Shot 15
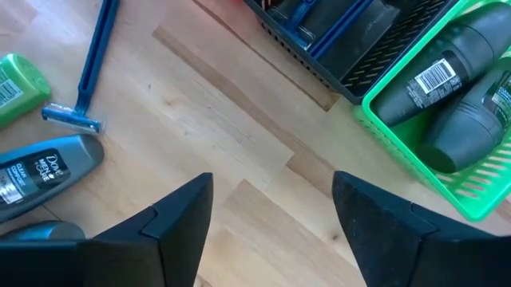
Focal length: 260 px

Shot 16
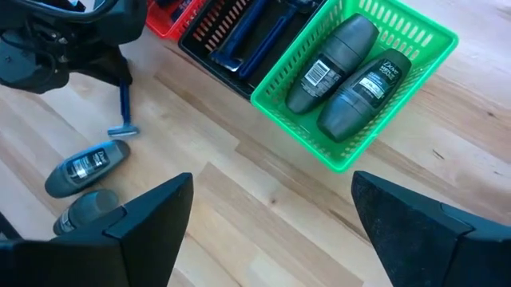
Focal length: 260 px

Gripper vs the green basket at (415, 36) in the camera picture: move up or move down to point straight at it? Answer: Go up to aim at the green basket at (415, 36).
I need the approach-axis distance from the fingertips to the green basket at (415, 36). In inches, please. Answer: Roughly 6.4 inches ahead of the tips.
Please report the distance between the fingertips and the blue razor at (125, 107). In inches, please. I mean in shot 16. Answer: Distance is 12.6 inches.
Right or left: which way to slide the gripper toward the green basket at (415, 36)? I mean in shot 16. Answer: Right, as far as I can tell.
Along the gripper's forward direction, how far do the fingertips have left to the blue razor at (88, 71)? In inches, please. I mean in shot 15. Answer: Looks like 4.6 inches.
